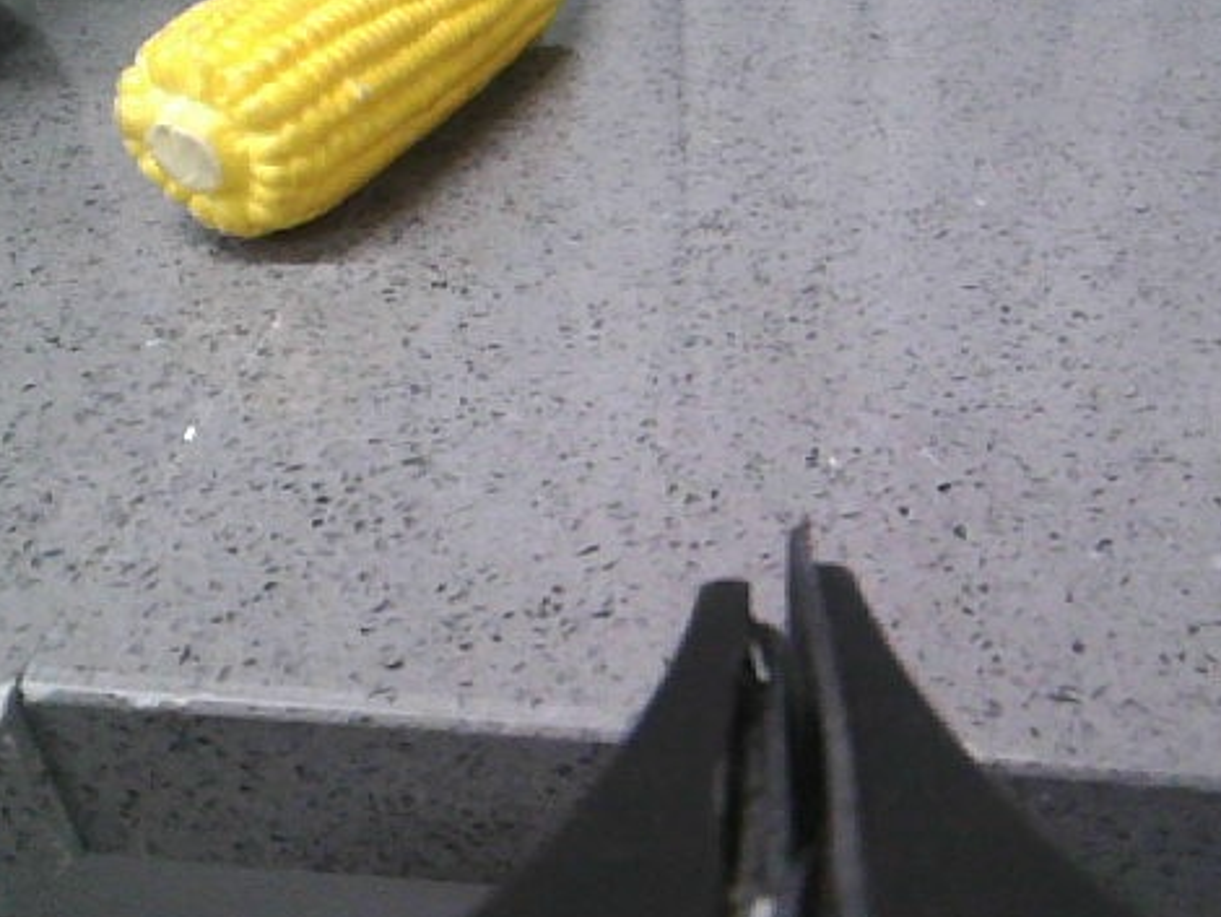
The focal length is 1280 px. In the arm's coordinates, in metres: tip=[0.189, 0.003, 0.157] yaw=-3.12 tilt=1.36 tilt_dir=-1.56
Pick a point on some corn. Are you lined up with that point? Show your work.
Corn: at (287, 87)
Spot straight below the gripper: below the image
Error right in the image ≈ -0.099 m
Error up in the image ≈ 0.170 m
Image right, in the arm's axes = (cos(yaw), sin(yaw)) = (cos(-3.12), sin(-3.12)) = (-1.000, -0.022)
Image up, in the arm's axes = (-sin(yaw), cos(yaw)) = (0.022, -1.000)
Move = error right * image right + error up * image up = -0.099 * (-1.000, -0.022) + 0.170 * (0.022, -1.000) = (0.103, -0.168) m
Target = tip + move = (0.189, 0.003) + (0.103, -0.168) = (0.292, -0.165) m
Distance to move = sqrt(0.103^2 + (-0.168)^2) = 0.197 m
Lined up (within 0.02 m)? 0.197 >= 0.02, so no
